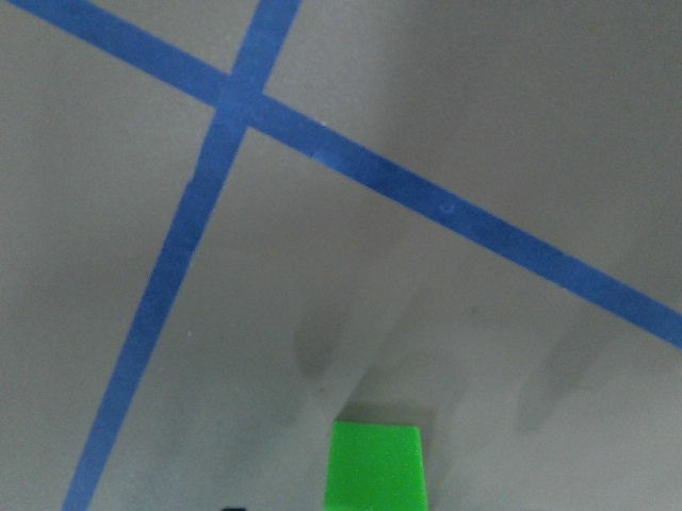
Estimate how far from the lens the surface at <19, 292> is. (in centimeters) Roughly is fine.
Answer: 17 centimeters.
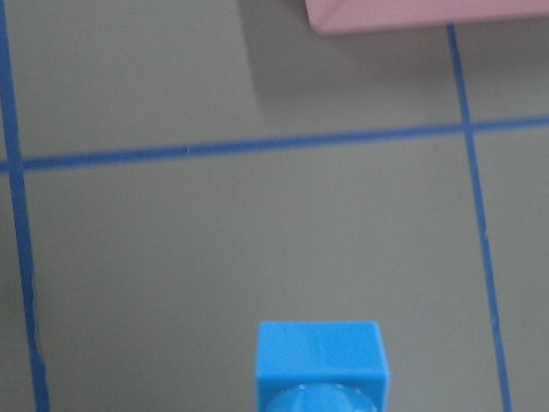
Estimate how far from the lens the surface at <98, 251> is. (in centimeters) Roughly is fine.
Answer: 38 centimeters.
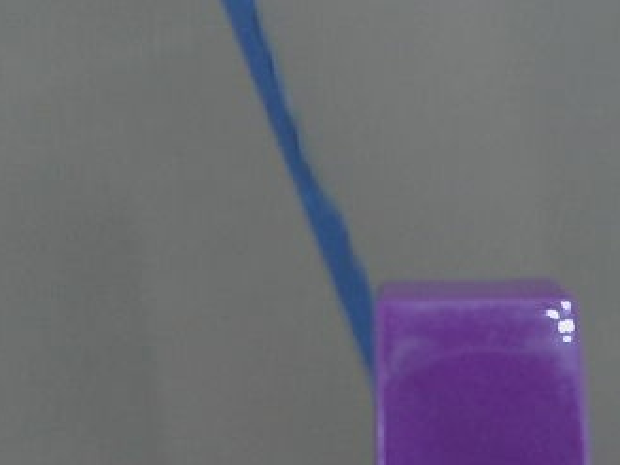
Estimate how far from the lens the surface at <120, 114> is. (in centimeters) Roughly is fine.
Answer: 27 centimeters.
